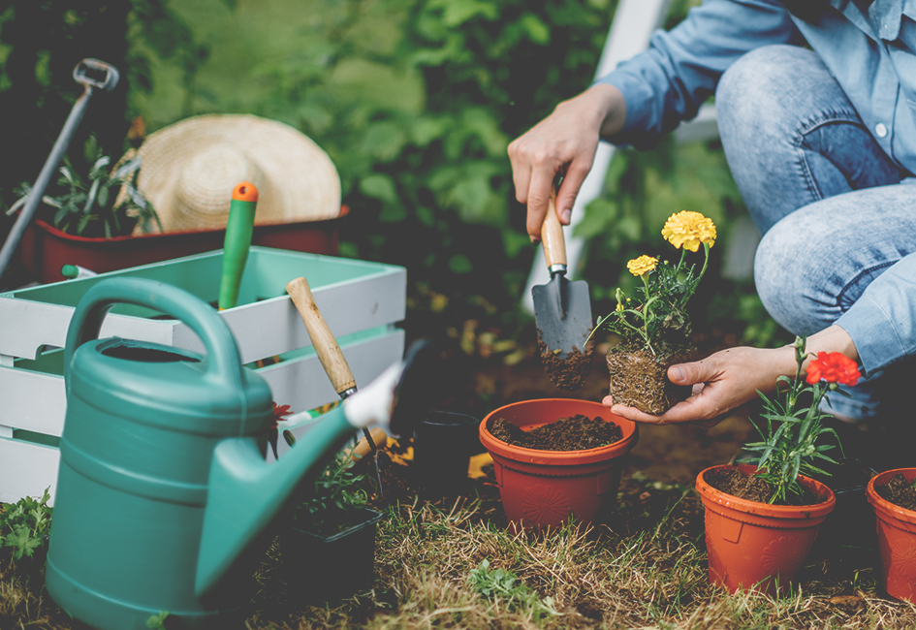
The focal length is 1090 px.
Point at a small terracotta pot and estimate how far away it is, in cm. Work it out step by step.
Location: (555, 470)
Edge pixels: (495, 472), (635, 445)
Size in pixels = √((635 − 495)² + (472 − 445)²) = 143 px
True size ≈ 15.8 cm
Distance = focal length × true size ÷ size in pixels = 1090 × 15.8 ÷ 143 = 120.4 cm
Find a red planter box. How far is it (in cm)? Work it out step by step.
Location: (159, 247)
Edge pixels: (22, 256), (336, 236)
Size in pixels = √((336 − 22)² + (256 − 236)²) = 315 px
True size ≈ 42.2 cm
Distance = focal length × true size ÷ size in pixels = 1090 × 42.2 ÷ 315 = 146.0 cm
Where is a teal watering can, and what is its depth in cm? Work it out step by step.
Location: (182, 464)
Edge pixels: (57, 601), (418, 342)
Size in pixels = √((418 − 57)² + (601 − 342)²) = 444 px
True size ≈ 40.4 cm
Distance = focal length × true size ÷ size in pixels = 1090 × 40.4 ÷ 444 = 99.2 cm
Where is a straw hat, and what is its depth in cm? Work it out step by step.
Location: (230, 161)
Edge pixels: (141, 167), (338, 176)
Size in pixels = √((338 − 141)² + (176 − 167)²) = 197 px
True size ≈ 30.4 cm
Distance = focal length × true size ÷ size in pixels = 1090 × 30.4 ÷ 197 = 168.2 cm
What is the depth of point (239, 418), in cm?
98.7
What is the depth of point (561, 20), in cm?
204.2
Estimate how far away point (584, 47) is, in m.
2.131
